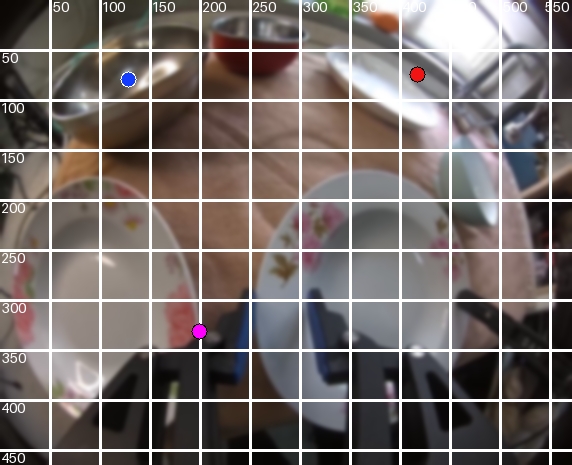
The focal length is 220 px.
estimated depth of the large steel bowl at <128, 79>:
5 inches
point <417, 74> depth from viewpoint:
14 inches
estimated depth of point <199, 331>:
4 inches
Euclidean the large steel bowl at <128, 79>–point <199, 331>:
9 inches
